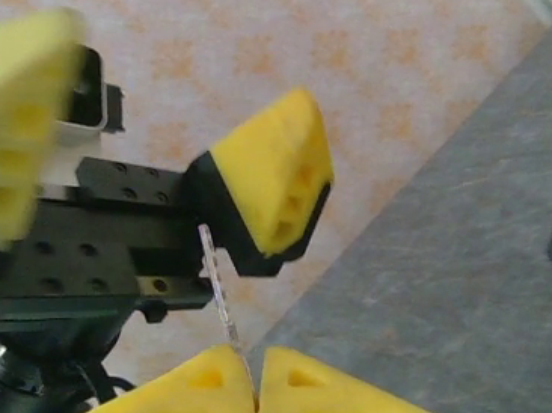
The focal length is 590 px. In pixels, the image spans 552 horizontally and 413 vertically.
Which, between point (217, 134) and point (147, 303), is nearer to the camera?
point (147, 303)

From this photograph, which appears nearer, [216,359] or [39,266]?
[216,359]

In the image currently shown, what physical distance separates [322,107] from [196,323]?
11.97 inches

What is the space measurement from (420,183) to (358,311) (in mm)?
170

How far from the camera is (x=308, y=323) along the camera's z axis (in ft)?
2.032

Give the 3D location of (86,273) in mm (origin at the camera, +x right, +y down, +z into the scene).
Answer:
(-60, 21, 188)

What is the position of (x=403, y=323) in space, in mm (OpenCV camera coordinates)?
(106, 97, 504)

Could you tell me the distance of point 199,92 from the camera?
67.5cm

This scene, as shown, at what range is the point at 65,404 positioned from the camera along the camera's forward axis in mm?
244

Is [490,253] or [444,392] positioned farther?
[490,253]

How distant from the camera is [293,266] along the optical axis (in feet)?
2.458

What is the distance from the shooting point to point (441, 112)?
752 mm

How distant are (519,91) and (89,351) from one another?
1.801 feet

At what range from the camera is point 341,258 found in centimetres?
66.3

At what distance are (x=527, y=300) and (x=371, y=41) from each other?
0.398 meters

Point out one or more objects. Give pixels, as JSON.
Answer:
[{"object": "key", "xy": [222, 299]}]

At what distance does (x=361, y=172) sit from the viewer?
743mm

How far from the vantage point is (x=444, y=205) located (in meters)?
0.582
